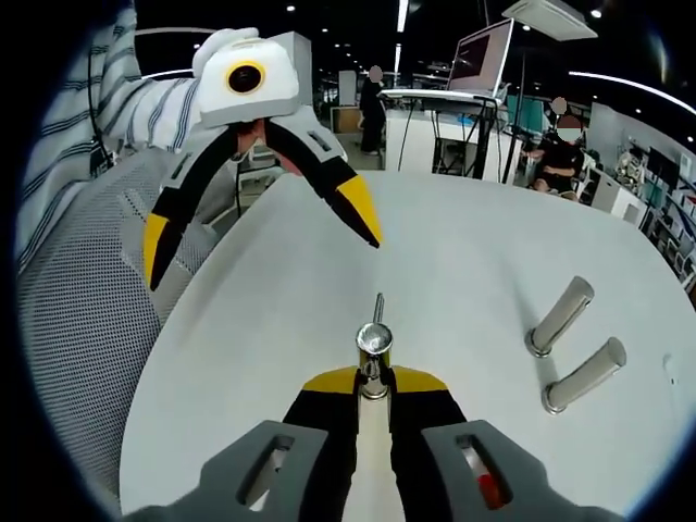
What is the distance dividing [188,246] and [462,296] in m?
0.28

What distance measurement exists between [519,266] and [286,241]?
0.25 meters

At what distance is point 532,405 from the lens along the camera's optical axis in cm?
9.9

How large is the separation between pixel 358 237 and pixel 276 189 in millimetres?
204

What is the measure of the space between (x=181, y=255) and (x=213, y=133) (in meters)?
0.14

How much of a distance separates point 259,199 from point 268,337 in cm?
25.3

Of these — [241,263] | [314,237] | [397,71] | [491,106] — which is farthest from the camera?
[397,71]

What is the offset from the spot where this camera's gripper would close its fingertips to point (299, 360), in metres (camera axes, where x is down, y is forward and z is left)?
(-0.002, 0.009, 0.044)

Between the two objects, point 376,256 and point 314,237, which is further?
point 314,237

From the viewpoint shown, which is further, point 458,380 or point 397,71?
point 397,71

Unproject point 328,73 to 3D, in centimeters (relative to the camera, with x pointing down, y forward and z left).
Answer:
(-403.0, 353.2, 70.1)

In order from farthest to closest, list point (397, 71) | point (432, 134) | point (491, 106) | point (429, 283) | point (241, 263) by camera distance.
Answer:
point (397, 71) > point (432, 134) > point (491, 106) > point (241, 263) > point (429, 283)

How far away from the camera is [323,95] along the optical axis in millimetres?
3841

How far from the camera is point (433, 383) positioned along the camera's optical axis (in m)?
0.09

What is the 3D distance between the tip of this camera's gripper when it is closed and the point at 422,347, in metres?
0.04

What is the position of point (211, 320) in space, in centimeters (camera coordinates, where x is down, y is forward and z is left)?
(4.3, 15.5, 12.2)

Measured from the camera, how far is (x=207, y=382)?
11.5cm

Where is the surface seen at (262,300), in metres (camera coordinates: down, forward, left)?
(0.027, 0.172, 0.080)

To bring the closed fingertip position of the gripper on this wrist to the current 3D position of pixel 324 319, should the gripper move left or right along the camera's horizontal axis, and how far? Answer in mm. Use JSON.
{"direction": "left", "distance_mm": 31}

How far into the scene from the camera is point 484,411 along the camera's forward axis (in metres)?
0.10

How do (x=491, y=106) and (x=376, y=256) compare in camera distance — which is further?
(x=491, y=106)

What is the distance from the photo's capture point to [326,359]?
136 mm

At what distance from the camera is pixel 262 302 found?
171mm

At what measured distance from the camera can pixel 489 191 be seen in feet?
1.15

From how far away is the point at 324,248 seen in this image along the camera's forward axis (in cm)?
22.3

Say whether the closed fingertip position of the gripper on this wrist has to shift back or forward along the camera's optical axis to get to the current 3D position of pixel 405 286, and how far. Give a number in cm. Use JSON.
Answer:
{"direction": "forward", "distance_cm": 5.8}

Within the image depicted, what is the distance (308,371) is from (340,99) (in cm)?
521.4
